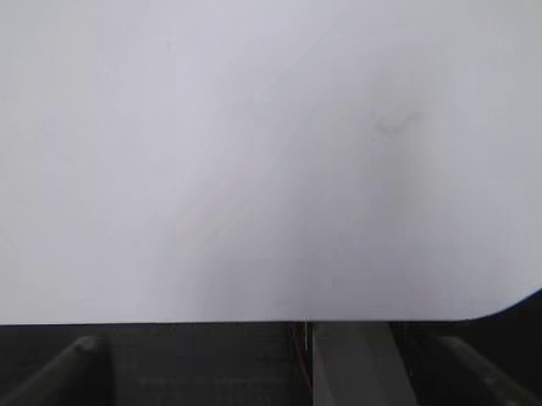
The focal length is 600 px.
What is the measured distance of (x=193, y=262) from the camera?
0.258 metres

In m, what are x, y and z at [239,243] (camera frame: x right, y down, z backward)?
(-0.013, 0.017, -0.257)

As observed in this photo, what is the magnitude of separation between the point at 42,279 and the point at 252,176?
10.2 centimetres

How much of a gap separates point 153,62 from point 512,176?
0.155 m

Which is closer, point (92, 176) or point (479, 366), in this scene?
point (479, 366)

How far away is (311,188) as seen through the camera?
0.253 m

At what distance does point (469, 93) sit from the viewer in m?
0.247

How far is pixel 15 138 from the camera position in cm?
25.0

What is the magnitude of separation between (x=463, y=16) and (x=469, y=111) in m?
0.037

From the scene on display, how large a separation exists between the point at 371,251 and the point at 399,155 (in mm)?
43

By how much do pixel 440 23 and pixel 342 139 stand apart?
2.30 inches

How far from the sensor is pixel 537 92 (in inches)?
9.72

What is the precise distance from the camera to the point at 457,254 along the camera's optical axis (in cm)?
25.9

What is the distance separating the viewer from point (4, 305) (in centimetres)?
26.1

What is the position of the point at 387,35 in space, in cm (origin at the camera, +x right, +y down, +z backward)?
(4.6, -6.6, -24.2)

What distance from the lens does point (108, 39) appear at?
9.53 inches

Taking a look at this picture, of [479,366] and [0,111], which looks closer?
[479,366]

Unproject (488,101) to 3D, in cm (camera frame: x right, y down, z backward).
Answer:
(8.8, -4.1, -24.8)

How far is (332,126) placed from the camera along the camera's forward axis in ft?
0.816

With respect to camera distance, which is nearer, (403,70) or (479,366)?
(479,366)
